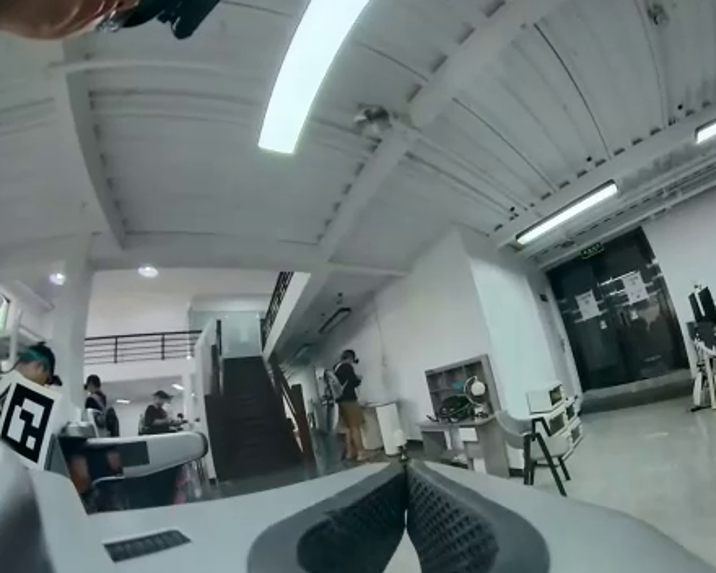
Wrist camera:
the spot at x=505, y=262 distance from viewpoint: 347.5 centimetres.
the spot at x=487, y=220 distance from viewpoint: 323.3 centimetres.
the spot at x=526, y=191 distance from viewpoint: 269.8 centimetres.
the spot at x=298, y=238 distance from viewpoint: 311.9 centimetres.
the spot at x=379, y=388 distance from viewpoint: 432.8 centimetres.
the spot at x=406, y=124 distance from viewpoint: 165.0 centimetres.
